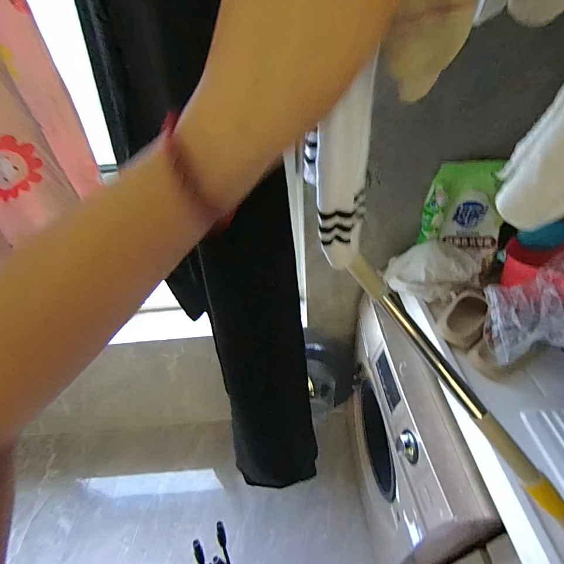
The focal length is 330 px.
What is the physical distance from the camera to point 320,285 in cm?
106.8

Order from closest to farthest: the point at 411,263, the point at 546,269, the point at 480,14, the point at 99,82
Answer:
the point at 480,14, the point at 99,82, the point at 546,269, the point at 411,263

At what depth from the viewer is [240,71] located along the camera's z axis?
108 millimetres

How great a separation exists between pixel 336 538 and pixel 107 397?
115.2 cm

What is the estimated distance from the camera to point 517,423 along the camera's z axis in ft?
2.027

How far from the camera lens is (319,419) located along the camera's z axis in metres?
1.167

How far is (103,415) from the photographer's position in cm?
157.4

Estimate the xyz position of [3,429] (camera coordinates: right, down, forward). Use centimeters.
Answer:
(-14.9, 7.9, 17.4)

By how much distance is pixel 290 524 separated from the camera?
48.87 inches

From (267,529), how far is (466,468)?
929 mm

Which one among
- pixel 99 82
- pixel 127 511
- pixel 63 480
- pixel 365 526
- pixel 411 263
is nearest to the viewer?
pixel 99 82

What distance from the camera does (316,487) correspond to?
4.328 feet

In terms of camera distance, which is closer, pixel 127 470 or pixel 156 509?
pixel 156 509

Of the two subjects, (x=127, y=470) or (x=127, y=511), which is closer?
(x=127, y=511)

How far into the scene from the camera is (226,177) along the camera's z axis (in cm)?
12.3

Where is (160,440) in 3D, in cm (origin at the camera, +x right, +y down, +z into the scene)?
(-60.9, 79.2, 163.2)

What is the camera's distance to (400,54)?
191 millimetres

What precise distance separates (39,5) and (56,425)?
65.87 inches

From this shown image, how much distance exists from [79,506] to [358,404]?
119.5 cm

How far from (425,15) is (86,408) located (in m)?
1.850

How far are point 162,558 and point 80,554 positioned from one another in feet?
1.038

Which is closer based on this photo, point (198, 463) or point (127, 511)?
point (127, 511)

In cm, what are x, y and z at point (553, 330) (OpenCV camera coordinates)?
(49.6, 8.8, 60.4)
